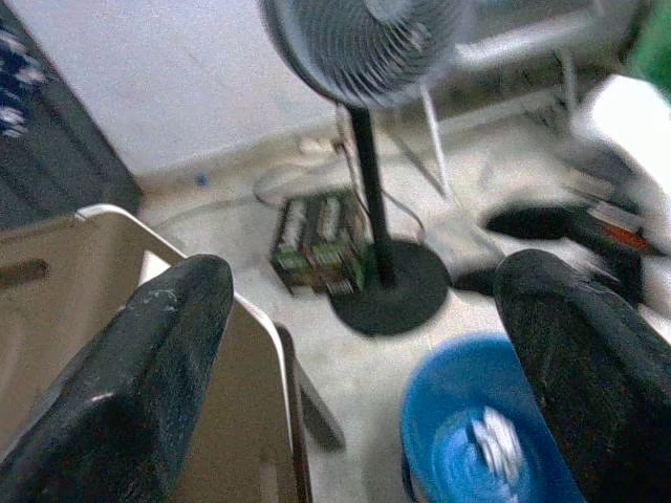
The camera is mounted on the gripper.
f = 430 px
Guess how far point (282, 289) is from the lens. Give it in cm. 104.8 centimeters from the camera.
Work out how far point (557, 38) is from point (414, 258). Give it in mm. My estimate is 573 millimeters.
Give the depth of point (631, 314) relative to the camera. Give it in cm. Around 6.7 centimeters.
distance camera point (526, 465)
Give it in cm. Close to 71.9 centimeters.
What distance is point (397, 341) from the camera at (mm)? 916 millimeters.
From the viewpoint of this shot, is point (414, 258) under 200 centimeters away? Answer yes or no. Yes
